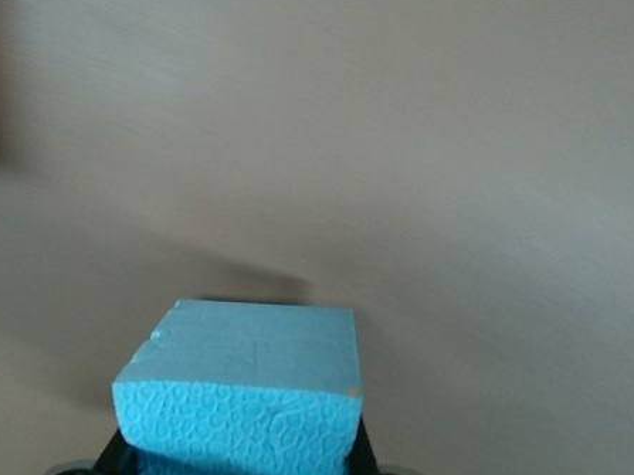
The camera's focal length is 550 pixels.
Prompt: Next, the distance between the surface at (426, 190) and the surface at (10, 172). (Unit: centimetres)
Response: Approx. 15.0 cm.

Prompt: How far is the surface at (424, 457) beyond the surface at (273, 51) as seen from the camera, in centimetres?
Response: Approx. 3.2 cm.

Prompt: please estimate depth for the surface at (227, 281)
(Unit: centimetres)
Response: Approx. 20.3 cm.

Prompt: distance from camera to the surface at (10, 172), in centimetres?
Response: Approx. 18.9 cm.

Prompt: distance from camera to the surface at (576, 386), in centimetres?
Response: Approx. 22.2 cm.

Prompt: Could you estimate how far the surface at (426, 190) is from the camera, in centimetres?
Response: Approx. 20.3 cm.

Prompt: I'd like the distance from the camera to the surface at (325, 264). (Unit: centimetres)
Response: Approx. 20.5 cm.

